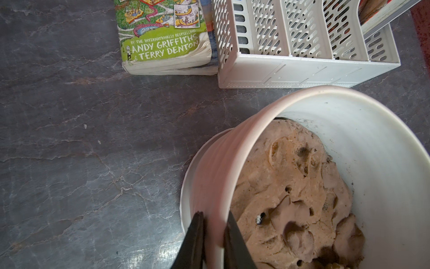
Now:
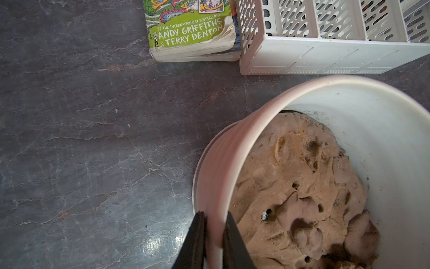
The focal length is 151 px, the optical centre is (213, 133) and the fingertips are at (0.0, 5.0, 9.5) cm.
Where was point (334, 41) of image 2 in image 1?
[304, 59]
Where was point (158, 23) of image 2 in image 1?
[131, 37]
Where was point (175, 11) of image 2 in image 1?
[149, 25]
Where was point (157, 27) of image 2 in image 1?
[130, 40]
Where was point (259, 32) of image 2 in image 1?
[233, 49]
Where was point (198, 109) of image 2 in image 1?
[176, 123]
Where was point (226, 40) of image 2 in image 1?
[202, 55]
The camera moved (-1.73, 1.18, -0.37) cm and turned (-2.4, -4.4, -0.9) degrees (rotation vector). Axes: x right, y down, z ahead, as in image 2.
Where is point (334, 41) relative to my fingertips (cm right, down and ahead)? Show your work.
Same point in image 1: (304, 59)
Lens distortion: small
With the camera's turn undone = (304, 59) rotated by (2.4, 4.4, 0.9) degrees = (324, 48)
Disparity in x = 324 − 334 = -10 px
Pixels from centre = 324 − 213 = 111 px
Depth = (focal length × move right − pixels from centre × move ahead) ÷ disparity = (151 × (-1.73) − 111 × (-0.37)) ÷ (-10) = (-261.23 − (-41.07)) ÷ (-10) = -220.16 ÷ (-10) = 22.0 cm
Right of the camera ≈ 17.6 cm
Down from the camera ≈ -12.6 cm
From the fingertips = (right, down, depth) − fingertips = (17.6, -12.6, 22.0) − (0.0, 5.0, 9.5) = (17.6, -17.6, 12.5) cm
Would closing now pinch that exact spot? no
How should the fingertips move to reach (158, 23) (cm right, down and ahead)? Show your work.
Same point in image 1: (131, 37)
Lens distortion: small
With the camera's turn undone = (131, 37) rotated by (2.4, 4.4, 0.9) degrees = (145, 31)
Disparity in x = 145 − 158 = -13 px
Pixels from centre = 145 − 213 = -68 px
Depth = (focal length × move right − pixels from centre × move ahead) ÷ disparity = (151 × (-1.73) − (-68) × (-0.37)) ÷ (-13) = (-261.23 − 25.16) ÷ (-13) = -286.39 ÷ (-13) = 22.0 cm
Right of the camera ≈ -8.0 cm
Down from the camera ≈ -15.1 cm
From the fingertips = (right, down, depth) − fingertips = (-8.0, -15.1, 22.0) − (0.0, 5.0, 9.5) = (-8.0, -20.1, 12.5) cm
Would closing now pinch that exact spot? no
